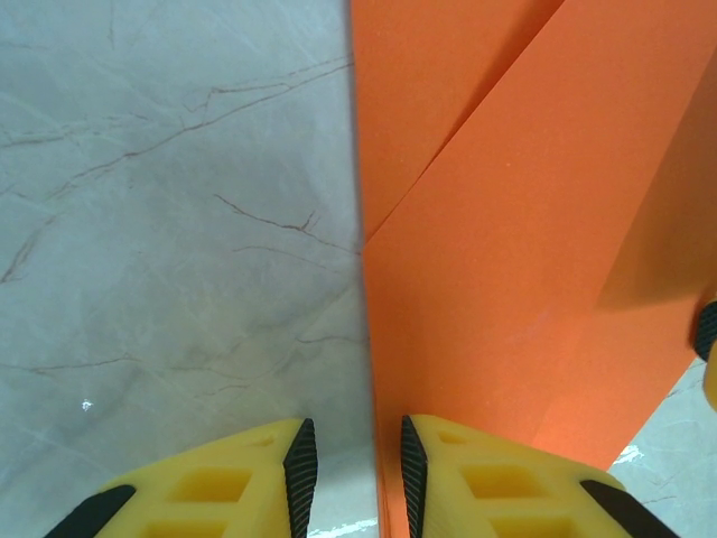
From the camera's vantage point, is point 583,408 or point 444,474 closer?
point 444,474

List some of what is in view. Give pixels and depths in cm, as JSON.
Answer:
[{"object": "orange paper", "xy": [527, 258], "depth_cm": 9.4}]

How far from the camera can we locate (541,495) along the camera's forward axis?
62mm

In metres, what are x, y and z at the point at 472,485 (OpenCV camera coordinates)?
(0.019, 0.034, 0.069)

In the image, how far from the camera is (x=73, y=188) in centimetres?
7.0

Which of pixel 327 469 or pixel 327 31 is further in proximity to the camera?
pixel 327 469

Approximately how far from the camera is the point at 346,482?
0.319 ft

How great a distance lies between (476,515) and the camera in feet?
0.180

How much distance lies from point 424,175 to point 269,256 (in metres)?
0.033

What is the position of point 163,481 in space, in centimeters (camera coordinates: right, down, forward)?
(-2.8, 3.1, 6.4)

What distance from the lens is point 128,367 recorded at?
0.259 ft

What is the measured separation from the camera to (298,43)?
0.074 m

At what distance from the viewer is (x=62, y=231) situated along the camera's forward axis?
0.071 meters

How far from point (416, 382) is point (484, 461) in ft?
0.088

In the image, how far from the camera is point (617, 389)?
0.111m

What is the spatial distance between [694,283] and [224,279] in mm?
113

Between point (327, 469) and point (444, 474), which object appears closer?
point (444, 474)

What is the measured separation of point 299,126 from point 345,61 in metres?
0.014
